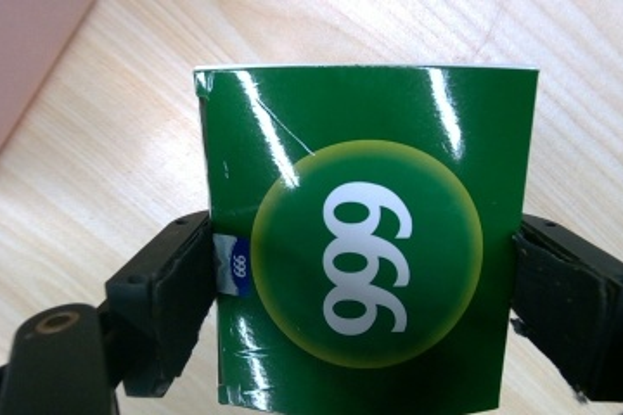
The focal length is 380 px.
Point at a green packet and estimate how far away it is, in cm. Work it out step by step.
Position in the image: (367, 156)
Endpoints: (215, 239), (509, 239)
Size in pixels = 509 - 215 = 294 px
Actual size ≈ 6.2 cm
Depth = focal length · actual size / size in pixels = 380 · 6.2 / 294 = 8.0 cm
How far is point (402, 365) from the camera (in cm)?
8.1
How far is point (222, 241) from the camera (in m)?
0.079
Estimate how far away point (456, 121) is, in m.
0.072
